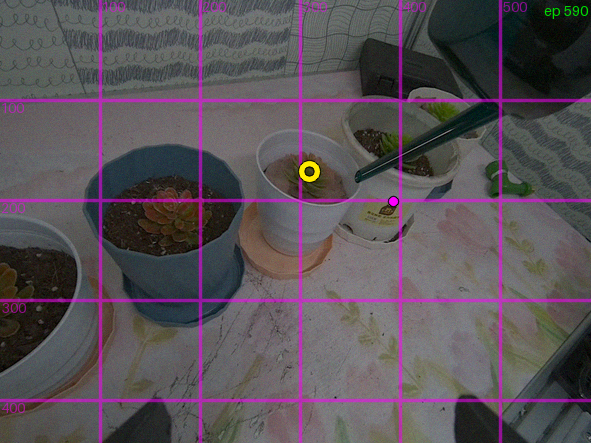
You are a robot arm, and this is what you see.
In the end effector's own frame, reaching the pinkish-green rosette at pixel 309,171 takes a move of 0 centimeters left, 0 centimeters up and 29 centimeters forward.
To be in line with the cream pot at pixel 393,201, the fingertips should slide 11 centimeters right.
